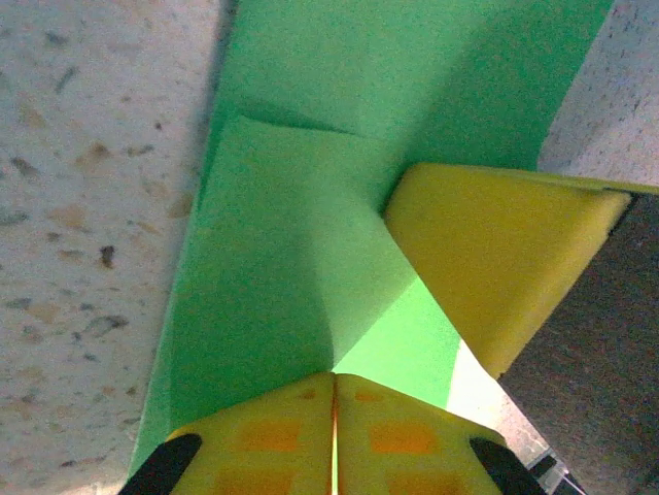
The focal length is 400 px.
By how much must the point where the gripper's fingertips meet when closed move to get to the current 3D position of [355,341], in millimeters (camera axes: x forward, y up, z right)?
(12, 9, 6)

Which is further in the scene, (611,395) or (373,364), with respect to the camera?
(373,364)

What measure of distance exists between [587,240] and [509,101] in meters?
0.05

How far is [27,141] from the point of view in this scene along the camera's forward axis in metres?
0.04

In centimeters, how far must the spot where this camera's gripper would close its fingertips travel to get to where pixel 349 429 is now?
2.8

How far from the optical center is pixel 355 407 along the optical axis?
7.2 cm

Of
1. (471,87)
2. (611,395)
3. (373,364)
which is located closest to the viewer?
(611,395)

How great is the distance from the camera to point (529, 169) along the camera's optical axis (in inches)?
4.56

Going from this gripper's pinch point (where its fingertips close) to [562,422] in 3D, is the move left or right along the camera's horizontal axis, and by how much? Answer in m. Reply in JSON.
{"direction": "right", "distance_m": 0.036}

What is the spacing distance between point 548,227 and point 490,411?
183 millimetres

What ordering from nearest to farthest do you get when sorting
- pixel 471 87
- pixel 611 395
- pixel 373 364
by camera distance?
pixel 611 395 → pixel 471 87 → pixel 373 364

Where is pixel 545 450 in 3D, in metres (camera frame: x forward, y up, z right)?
(0.395, -0.202, 0.215)

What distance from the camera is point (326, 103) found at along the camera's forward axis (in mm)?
66

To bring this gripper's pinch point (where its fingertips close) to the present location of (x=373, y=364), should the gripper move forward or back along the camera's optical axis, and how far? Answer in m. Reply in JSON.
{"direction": "forward", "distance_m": 0.021}

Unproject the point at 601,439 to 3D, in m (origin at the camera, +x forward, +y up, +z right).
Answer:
(0.061, -0.030, 0.042)

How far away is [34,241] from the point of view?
0.05m

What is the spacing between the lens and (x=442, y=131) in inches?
3.39

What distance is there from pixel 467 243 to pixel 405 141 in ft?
0.08

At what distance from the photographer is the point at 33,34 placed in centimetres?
4.2

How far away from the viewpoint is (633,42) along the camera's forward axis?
0.391ft

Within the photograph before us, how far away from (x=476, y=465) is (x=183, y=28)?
70 mm

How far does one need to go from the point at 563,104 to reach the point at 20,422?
0.14 m

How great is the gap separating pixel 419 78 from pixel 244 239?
0.146 feet

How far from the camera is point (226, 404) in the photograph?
0.09 meters

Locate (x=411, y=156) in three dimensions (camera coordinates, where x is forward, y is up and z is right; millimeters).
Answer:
(84, 19, 17)

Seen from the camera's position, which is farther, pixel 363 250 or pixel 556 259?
pixel 363 250
